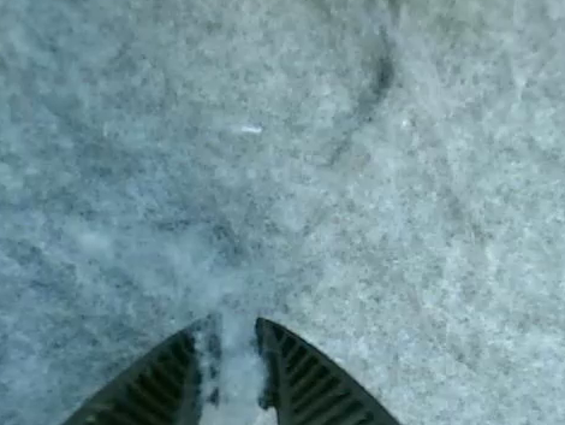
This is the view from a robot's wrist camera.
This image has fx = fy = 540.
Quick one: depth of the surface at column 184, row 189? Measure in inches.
5.2 in
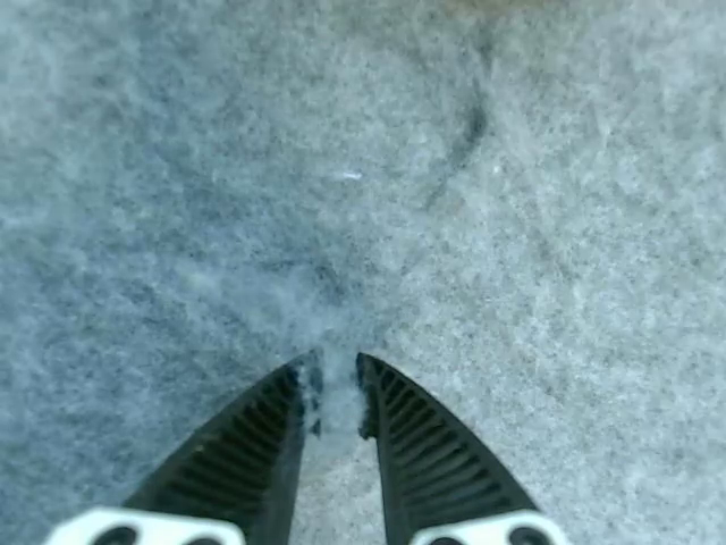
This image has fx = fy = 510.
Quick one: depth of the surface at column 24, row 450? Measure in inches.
4.6 in
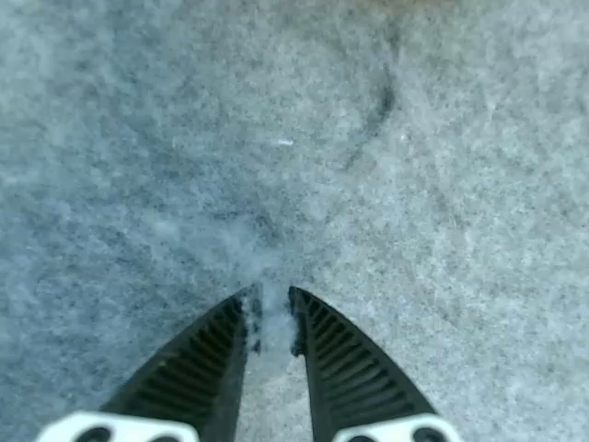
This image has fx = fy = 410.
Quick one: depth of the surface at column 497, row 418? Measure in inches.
5.5 in
